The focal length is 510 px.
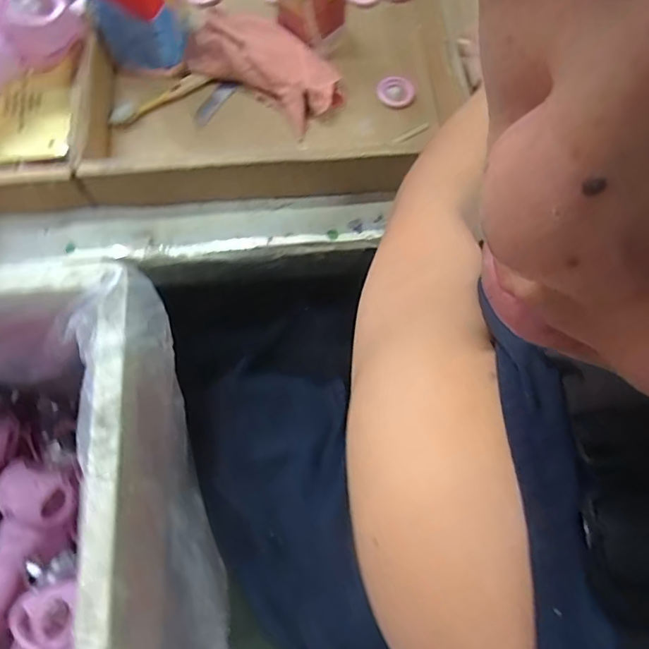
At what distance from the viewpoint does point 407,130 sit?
0.517 m

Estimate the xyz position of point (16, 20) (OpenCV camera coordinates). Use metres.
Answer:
(-0.260, -0.256, 0.434)

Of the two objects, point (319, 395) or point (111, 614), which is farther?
point (319, 395)

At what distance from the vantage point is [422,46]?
0.556 metres

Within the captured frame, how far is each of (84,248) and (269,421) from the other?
238 millimetres

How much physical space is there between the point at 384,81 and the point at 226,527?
47.0 cm

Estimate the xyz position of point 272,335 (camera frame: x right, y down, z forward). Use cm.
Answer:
(-5.6, 1.2, 55.3)

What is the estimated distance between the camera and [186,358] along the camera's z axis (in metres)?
0.550

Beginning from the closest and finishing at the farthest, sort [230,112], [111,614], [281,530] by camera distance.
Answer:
[111,614] < [281,530] < [230,112]

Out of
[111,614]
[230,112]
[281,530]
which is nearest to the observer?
[111,614]

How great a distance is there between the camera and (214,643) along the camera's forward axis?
52.0 centimetres

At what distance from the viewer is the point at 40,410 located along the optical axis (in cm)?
70.9

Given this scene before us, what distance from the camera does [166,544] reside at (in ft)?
1.632

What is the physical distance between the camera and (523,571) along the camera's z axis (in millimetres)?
115

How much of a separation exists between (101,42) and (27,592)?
0.620m

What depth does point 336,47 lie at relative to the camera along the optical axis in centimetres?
55.0

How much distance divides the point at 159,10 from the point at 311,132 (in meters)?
0.176

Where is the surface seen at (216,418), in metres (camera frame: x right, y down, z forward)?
(-0.109, 0.095, 0.520)

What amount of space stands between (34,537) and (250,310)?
39.2cm

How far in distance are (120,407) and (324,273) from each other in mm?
223

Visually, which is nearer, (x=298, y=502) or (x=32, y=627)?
(x=298, y=502)

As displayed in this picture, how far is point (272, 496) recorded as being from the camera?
47.0cm

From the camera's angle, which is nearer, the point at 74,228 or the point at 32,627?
the point at 74,228
